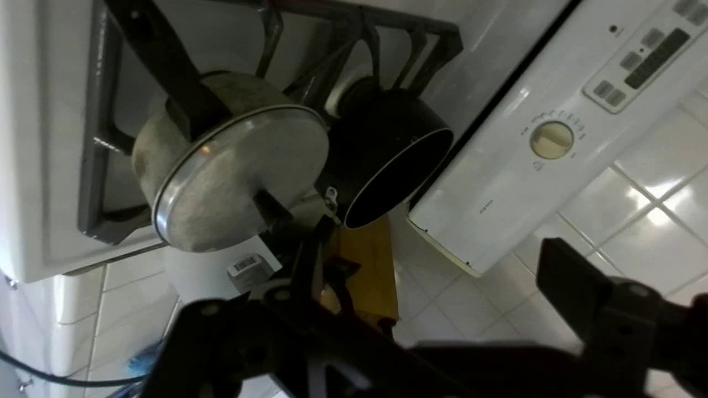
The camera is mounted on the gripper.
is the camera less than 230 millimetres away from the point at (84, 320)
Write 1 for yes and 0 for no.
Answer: 0
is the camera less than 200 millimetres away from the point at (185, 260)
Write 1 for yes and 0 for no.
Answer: 0
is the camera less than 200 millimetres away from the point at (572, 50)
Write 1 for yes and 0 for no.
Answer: 0
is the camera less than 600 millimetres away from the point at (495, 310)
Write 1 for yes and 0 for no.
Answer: 0
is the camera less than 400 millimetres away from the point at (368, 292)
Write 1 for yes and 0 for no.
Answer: 0
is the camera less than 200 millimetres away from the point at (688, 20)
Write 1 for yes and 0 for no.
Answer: 0
